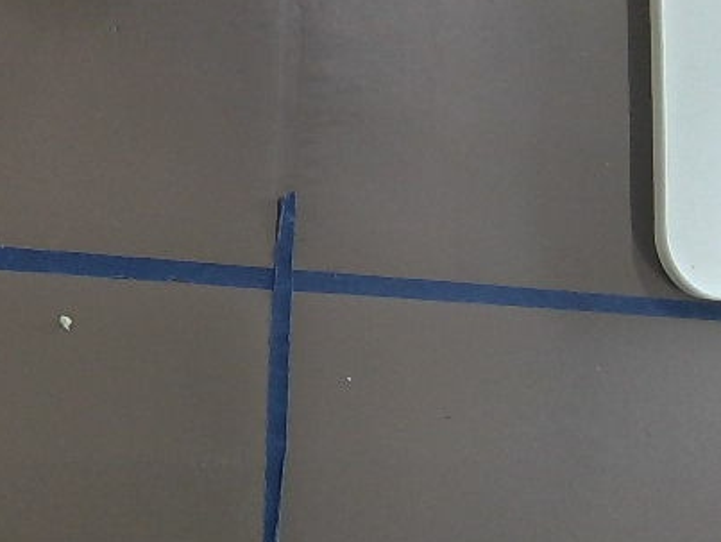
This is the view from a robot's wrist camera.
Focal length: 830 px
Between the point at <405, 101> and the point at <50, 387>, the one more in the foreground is the point at <50, 387>.
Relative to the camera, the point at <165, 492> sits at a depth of 0.342 meters.
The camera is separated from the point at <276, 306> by 0.369 meters.
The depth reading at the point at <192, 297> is 0.355 meters.
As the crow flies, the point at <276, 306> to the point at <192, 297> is 0.038 meters.
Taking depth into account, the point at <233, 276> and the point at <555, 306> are 0.166 meters apart.
